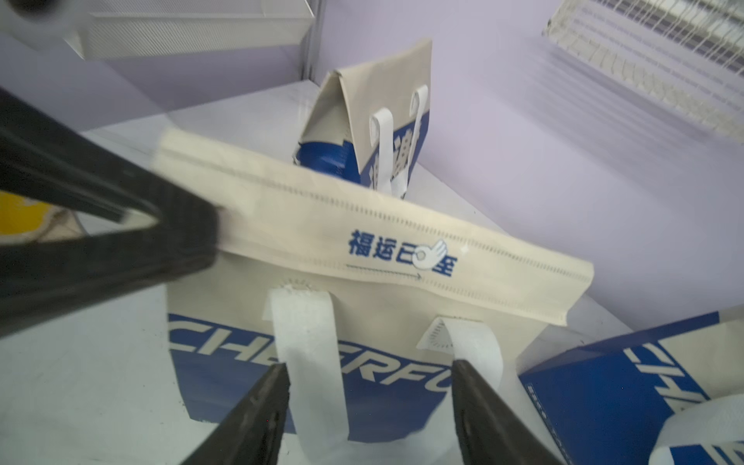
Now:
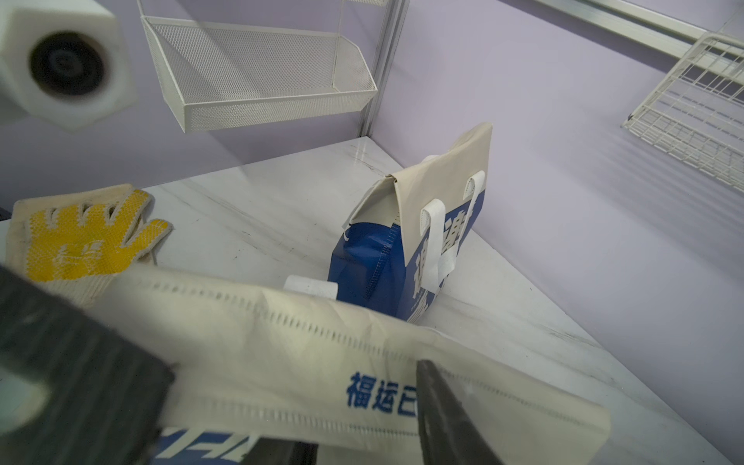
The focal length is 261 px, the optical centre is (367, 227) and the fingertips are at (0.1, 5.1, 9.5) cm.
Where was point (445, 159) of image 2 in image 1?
[390, 63]
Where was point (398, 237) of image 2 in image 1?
[351, 153]
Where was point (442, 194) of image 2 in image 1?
[389, 103]
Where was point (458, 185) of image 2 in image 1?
[404, 97]
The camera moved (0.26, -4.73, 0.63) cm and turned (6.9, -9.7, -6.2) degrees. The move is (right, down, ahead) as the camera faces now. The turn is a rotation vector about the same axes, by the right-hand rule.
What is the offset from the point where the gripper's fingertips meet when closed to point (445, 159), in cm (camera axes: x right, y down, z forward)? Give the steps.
Same point in image 1: (390, 63)
Lens distortion: small, but non-square pixels can throw off triangulation
Estimated depth ≈ 23.8 cm
Right of the camera ≈ 7.1 cm
Down from the camera ≈ -5.7 cm
Offset = (right, down, depth) - fingertips = (7.1, -5.7, 23.8) - (0.1, 5.1, 9.5) = (7.0, -10.8, 14.3) cm
Is that point where the fingertips would close? no
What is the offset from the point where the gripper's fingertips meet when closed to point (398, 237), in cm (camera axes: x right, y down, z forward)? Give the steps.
Same point in image 1: (351, 153)
Lens distortion: small, but non-square pixels can throw off triangulation
Estimated depth ≈ 27.4 cm
Right of the camera = (x - centre x) · depth / focal length = (398 - 367) · 27.4 / 261 = 3.3 cm
Down from the camera = (y - centre y) · depth / focal length = (237 - 227) · 27.4 / 261 = 1.0 cm
Offset = (right, down, depth) - fingertips = (3.3, 1.0, 27.4) - (0.1, 5.1, 9.5) = (3.2, -4.1, 17.9) cm
Is that point where the fingertips would close? no
